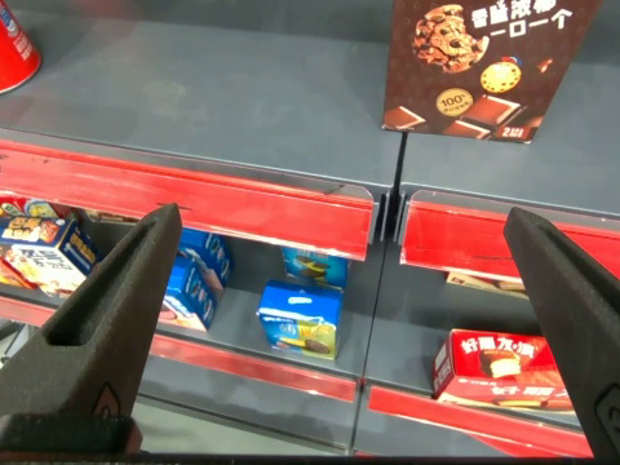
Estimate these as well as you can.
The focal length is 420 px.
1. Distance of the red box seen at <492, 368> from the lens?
484mm
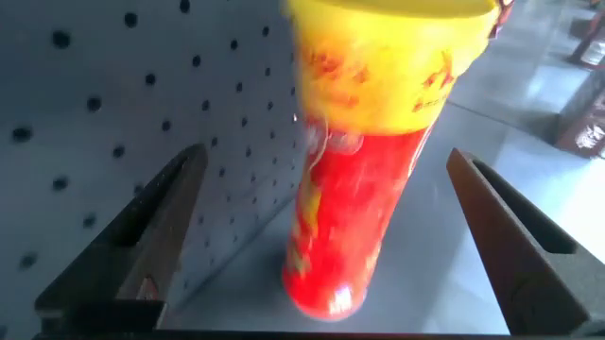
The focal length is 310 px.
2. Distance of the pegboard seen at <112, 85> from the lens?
118mm
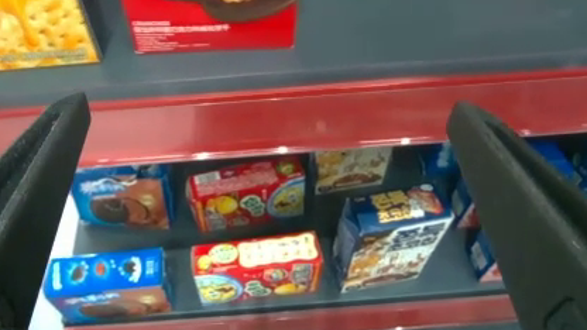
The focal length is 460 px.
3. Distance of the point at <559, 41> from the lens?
280mm
